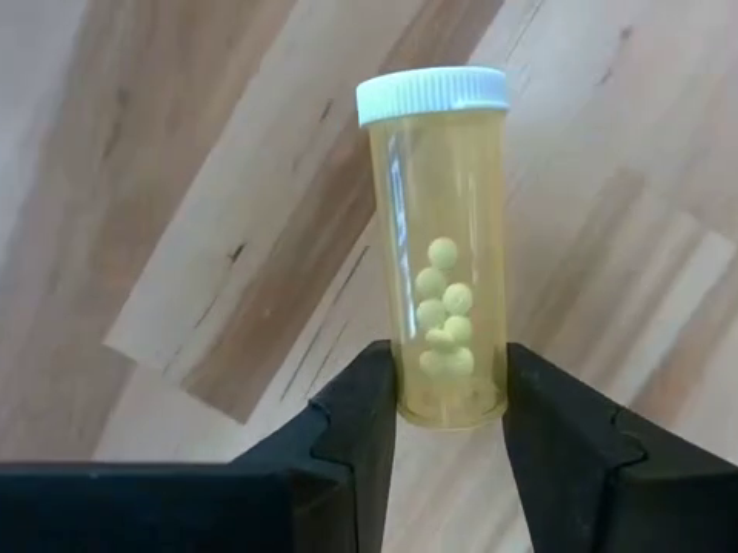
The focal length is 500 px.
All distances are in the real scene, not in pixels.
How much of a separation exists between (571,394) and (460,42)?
0.093m

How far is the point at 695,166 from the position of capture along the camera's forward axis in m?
0.124

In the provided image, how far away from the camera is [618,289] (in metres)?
0.130

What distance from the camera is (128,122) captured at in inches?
5.34

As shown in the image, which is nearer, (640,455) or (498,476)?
(640,455)

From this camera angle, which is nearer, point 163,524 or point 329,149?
point 163,524

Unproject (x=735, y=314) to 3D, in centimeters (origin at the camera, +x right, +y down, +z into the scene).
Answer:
(10.1, 1.0, 12.8)

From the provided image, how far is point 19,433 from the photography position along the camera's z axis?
5.95 inches

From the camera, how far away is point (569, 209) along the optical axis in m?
0.128

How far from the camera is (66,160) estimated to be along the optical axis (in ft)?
0.455

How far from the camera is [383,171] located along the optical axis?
0.092m

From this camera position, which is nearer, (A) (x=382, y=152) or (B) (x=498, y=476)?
(A) (x=382, y=152)

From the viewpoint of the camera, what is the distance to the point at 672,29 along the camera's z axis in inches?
4.72

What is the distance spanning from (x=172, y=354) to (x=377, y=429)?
0.091 metres

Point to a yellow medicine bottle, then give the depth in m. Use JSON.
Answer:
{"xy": [440, 261], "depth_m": 0.090}

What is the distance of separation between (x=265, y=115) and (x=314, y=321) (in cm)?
5.6

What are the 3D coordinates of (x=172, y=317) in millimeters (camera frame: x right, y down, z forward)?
(-54, 11, 142)

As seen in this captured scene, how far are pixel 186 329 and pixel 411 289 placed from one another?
0.254 ft
